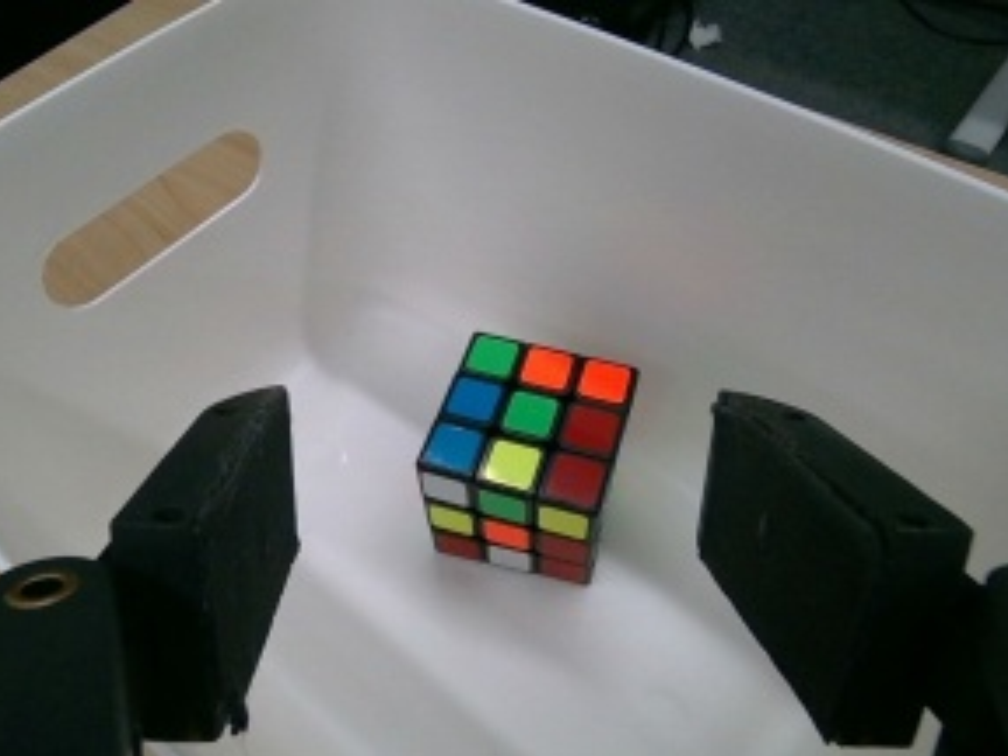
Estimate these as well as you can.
the oval handle cut-out z-depth (cm): 39.6
the cube grip opening (cm): 5.6
real distance the white bin at (x=526, y=183) to the oval handle cut-out at (x=197, y=187) (cm): 22.0
the white bin depth value (cm): 24.4
